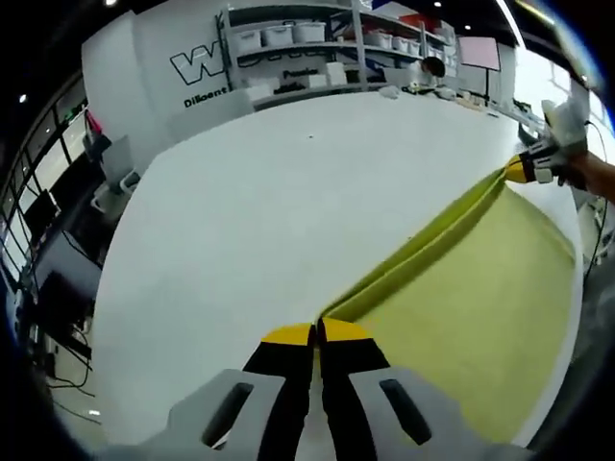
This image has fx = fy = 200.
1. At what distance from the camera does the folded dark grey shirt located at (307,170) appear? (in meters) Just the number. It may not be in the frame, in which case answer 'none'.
none
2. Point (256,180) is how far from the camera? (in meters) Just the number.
0.309
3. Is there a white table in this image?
yes
